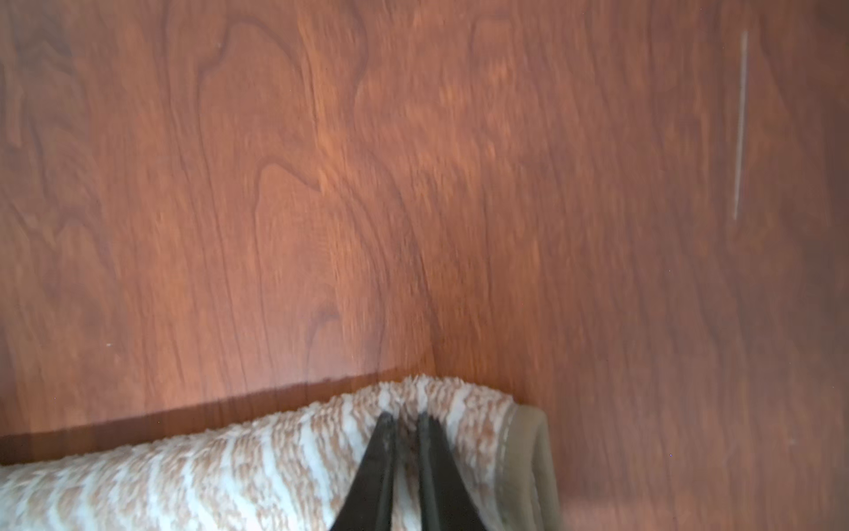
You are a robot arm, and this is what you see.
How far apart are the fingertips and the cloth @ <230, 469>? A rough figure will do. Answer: about 7 cm
